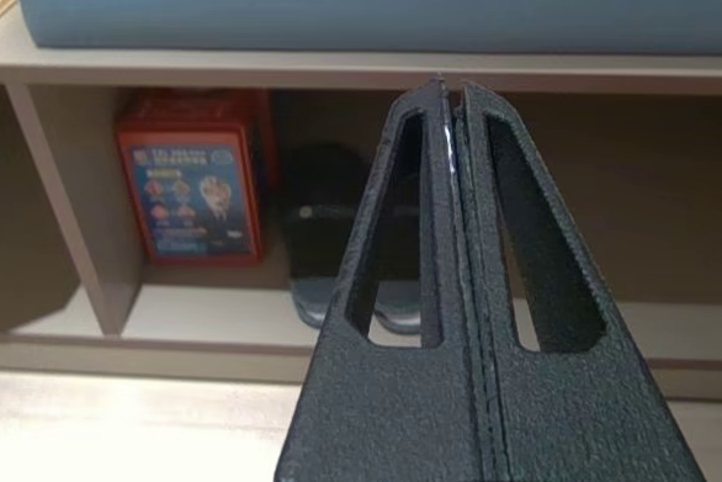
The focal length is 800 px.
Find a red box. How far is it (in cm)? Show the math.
Position in the image: (184, 132)
Opposite edges: (127, 181), (254, 177)
Size in pixels = sqrt((254 - 127)**2 + (181 - 177)**2) = 127 px
Physical size ~ 13.6 cm
Distance from the camera = focal length * physical size / size in pixels = 800 * 13.6 / 127 = 85.7 cm
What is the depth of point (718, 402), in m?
0.862
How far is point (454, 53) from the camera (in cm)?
62.8
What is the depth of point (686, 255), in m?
0.920
